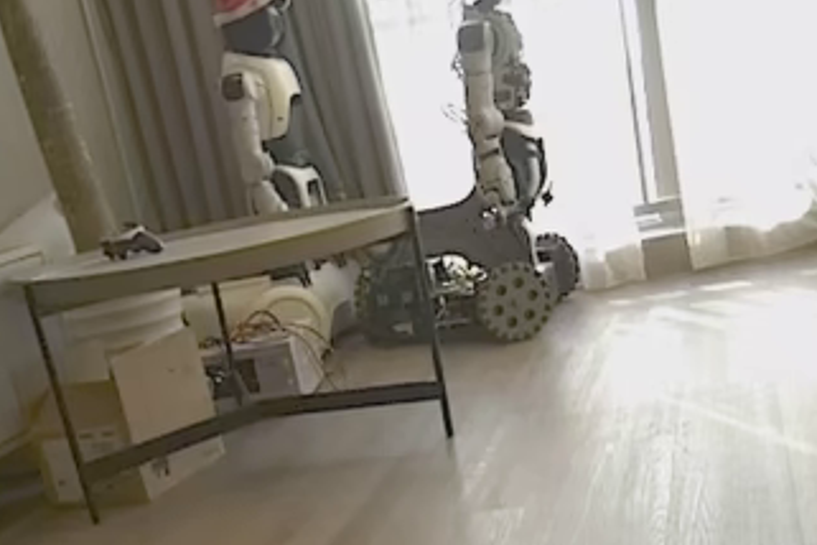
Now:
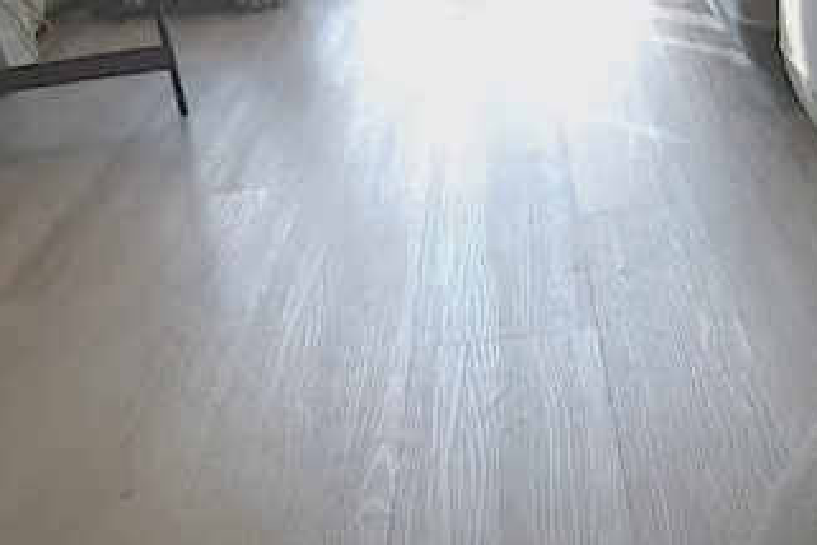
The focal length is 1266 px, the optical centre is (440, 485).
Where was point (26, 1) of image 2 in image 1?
[317, 332]
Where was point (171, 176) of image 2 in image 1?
[440, 493]
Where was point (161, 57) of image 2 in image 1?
[434, 389]
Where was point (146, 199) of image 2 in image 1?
[418, 513]
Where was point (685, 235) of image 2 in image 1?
out of view
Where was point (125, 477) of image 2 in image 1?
out of view
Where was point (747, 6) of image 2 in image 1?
out of view
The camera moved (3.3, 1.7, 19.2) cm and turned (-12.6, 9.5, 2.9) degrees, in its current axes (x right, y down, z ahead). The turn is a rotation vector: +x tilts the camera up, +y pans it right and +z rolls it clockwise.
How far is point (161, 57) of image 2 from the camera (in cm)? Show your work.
Match in image 1: (434, 389)
Lens distortion: small
With the camera's turn undone = (434, 389) rotated by (12.6, -9.5, -2.9) degrees = (204, 101)
Shift in y = 101 - 57 = 44 px
Pixels from centre = 101 - 485 = -384 px
Depth = (focal length * move down - pixels from centre * move ahead) / shift = (1266 * 1.7 - (-384) * 19.2) / 44 = (2152.2 - (-7372.8)) / 44 = 9525 / 44 = 216.5 cm
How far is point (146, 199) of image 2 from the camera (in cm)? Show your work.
Match in image 1: (418, 513)
Lens distortion: small
With the camera's turn undone = (418, 513) rotated by (12.6, -9.5, -2.9) degrees = (196, 235)
Shift in x = 196 - 146 = 50 px
Pixels from centre = 196 - 440 = -244 px
Depth = (focal length * move right - pixels from centre * move ahead) / shift = (1266 * 3.3 - (-244) * 19.2) / 50 = (4177.8 - (-4684.8)) / 50 = 8862.6 / 50 = 177.3 cm
